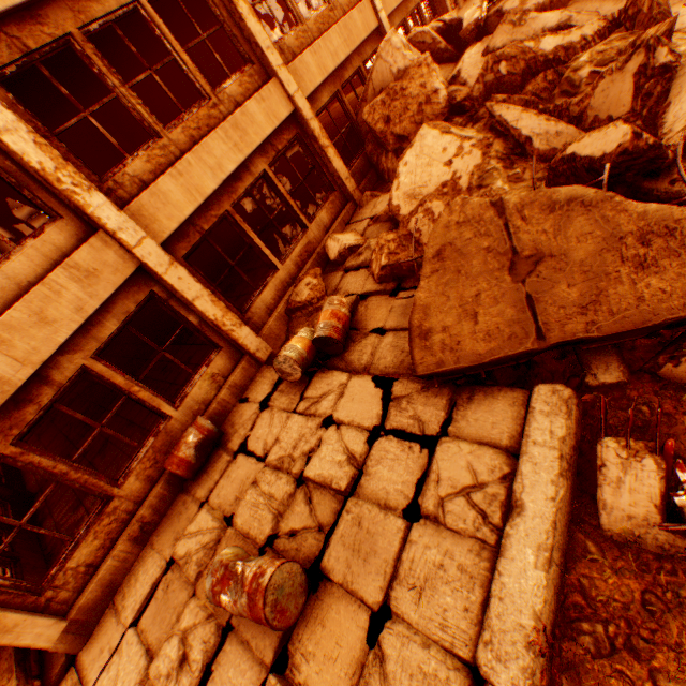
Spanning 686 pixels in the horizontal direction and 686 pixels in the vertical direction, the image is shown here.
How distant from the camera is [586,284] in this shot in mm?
3205

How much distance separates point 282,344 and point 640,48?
6877 millimetres

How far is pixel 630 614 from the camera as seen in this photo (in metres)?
2.37

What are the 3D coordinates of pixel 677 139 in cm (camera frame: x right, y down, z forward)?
(347, -211, 356)

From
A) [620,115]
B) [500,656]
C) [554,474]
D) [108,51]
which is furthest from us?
[108,51]

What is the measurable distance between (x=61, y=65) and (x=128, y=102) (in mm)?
3693

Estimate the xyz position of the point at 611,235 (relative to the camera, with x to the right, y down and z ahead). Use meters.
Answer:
(2.51, -1.01, 3.20)

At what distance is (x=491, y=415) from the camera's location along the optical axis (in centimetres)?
364

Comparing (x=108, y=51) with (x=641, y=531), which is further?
(x=108, y=51)

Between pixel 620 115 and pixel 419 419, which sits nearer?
pixel 419 419

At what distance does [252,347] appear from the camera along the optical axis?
22.2ft

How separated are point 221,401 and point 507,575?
5.19 m

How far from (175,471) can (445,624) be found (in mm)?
4308

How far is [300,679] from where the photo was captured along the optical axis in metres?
3.07

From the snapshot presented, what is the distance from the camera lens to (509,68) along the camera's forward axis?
6109 millimetres

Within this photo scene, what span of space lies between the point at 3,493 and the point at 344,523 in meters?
8.87

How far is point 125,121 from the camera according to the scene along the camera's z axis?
1194cm

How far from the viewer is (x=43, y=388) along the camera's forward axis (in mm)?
4656

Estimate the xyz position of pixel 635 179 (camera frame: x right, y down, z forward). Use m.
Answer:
(3.25, -1.82, 3.82)

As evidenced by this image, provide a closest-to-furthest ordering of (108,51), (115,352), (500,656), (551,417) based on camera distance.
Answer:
(500,656)
(551,417)
(108,51)
(115,352)

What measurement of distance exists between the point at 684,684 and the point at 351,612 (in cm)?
232

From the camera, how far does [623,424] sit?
10.1 ft

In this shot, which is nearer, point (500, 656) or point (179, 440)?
point (500, 656)
